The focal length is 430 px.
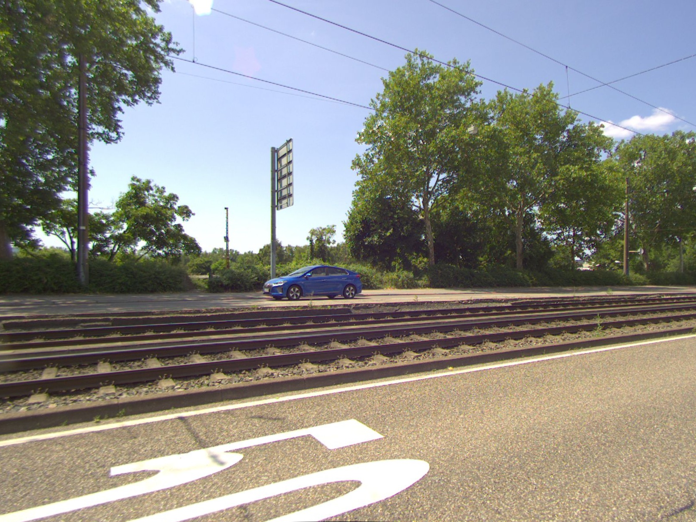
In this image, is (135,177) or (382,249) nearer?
(135,177)

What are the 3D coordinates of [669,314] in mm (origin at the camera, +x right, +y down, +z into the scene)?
(9884, 1582, 13142)

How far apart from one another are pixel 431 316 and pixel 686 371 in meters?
5.73

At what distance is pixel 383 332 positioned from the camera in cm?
920

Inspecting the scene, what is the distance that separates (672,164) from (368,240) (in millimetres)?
36615

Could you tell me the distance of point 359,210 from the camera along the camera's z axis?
32.9 m

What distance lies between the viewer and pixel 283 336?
26.9ft

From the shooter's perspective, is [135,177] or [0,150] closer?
[0,150]

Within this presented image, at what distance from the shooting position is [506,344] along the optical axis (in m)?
7.18

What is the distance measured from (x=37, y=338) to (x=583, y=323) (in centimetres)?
1170

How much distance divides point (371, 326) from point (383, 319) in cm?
143

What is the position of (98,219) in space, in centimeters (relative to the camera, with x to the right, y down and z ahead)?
(-1441, -230, 2471)

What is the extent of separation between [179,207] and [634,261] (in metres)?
52.0

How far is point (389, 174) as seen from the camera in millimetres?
31854

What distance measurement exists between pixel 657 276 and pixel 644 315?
155 feet

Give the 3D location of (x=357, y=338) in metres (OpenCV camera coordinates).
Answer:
(0.20, 1.53, 8.80)

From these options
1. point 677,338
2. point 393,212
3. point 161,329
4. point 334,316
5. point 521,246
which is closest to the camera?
point 161,329

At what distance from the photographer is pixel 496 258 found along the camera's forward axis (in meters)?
40.1

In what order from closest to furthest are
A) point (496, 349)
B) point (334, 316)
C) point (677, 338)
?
point (496, 349) → point (677, 338) → point (334, 316)

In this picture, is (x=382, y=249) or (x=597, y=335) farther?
(x=382, y=249)

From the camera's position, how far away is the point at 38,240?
82.7 ft

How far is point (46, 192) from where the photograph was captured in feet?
59.7

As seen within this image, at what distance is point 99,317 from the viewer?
9752 mm
